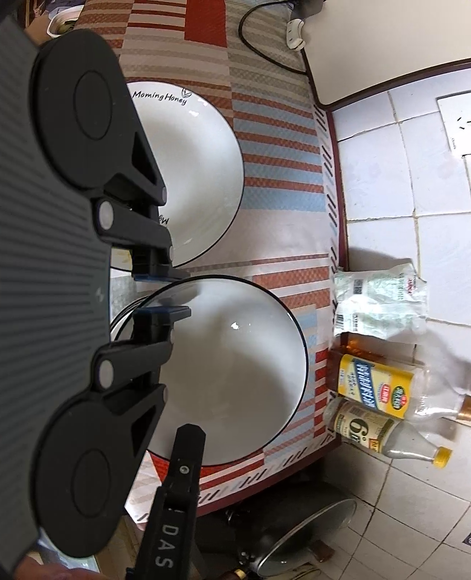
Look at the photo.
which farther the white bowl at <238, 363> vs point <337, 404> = point <337, 404>
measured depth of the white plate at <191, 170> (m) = 0.265
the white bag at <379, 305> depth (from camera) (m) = 0.365
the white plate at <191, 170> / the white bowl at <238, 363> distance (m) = 0.207
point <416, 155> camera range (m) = 0.295
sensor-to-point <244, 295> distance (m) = 0.149
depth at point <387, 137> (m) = 0.327
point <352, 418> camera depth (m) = 0.393
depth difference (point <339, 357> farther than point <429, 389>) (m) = 0.113
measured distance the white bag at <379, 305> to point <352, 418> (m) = 0.196
